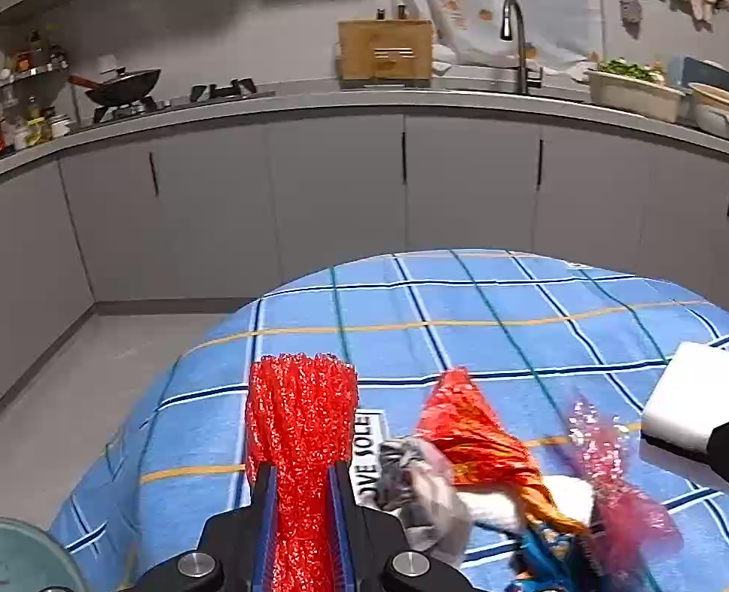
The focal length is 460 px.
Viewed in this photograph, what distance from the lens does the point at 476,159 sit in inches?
54.47

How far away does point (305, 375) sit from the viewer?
0.428 feet

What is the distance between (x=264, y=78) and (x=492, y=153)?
102.5cm

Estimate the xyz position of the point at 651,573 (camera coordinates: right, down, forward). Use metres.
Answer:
(0.175, 0.149, 0.197)

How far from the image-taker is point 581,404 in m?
0.276

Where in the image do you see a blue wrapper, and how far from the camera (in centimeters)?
(548,560), 19.1 centimeters

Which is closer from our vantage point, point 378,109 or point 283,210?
point 378,109

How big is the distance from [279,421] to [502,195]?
1433 millimetres

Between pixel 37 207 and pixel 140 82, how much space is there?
617 mm

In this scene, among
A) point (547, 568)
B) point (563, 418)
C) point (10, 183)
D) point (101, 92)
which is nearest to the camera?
point (547, 568)

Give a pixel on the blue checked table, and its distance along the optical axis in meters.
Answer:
[450,312], 0.456 meters

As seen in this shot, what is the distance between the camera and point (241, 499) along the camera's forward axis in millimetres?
245

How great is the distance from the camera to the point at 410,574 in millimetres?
70

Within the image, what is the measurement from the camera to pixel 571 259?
59.07 inches

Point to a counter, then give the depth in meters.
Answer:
[300, 101], 1.321 meters

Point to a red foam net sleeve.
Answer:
(300, 440)

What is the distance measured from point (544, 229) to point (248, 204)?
0.980 meters

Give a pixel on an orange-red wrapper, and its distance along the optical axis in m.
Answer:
[473,440], 0.249 m

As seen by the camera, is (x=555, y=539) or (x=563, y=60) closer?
(x=555, y=539)

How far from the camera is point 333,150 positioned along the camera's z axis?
1.397 metres

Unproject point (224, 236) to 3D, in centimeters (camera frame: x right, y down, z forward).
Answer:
(-47.7, -21.3, 154.9)

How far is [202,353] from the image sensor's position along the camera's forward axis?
0.392m
